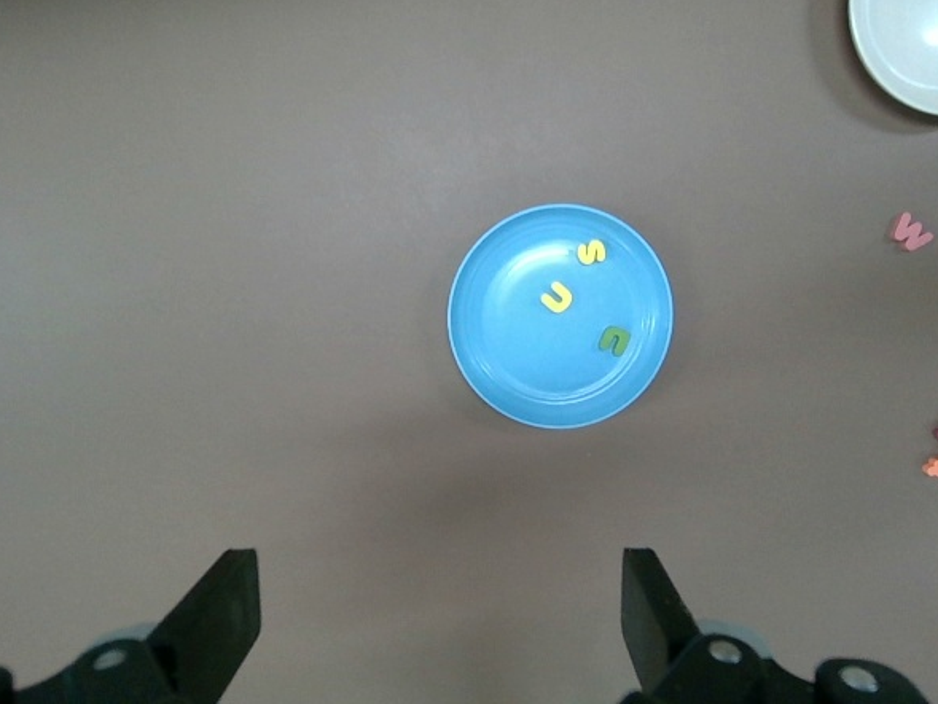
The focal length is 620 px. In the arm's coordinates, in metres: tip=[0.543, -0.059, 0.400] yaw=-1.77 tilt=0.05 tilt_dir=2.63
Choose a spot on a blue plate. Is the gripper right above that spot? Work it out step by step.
Blue plate: pixel (510, 354)
Spot straight below the gripper: (477, 337)
Error right in the image ≈ 0.030 m
Error up in the image ≈ -0.016 m
Image right, in the arm's axes = (cos(yaw), sin(yaw)) = (cos(-1.77), sin(-1.77)) = (-0.198, -0.980)
Image up, in the arm's axes = (-sin(yaw), cos(yaw)) = (0.980, -0.198)
Move = error right * image right + error up * image up = 0.030 * (-0.198, -0.980) + (-0.016) * (0.980, -0.198) = (-0.022, -0.026) m
Goal = tip + move = (0.543, -0.059) + (-0.022, -0.026) = (0.521, -0.085) m
Length of the move = sqrt((-0.022)^2 + (-0.026)^2) = 0.034 m
Lined up (within 0.02 m)? 0.034 >= 0.02, so no
